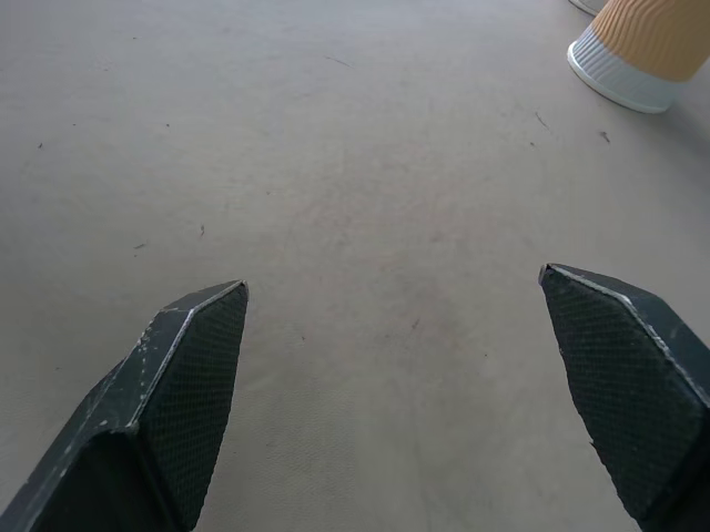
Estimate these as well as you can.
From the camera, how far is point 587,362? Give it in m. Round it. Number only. 0.08
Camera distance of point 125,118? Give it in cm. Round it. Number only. 15
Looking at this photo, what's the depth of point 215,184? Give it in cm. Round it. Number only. 15
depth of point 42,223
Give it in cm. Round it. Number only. 12
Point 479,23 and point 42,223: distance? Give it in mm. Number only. 261
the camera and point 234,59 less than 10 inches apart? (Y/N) Y
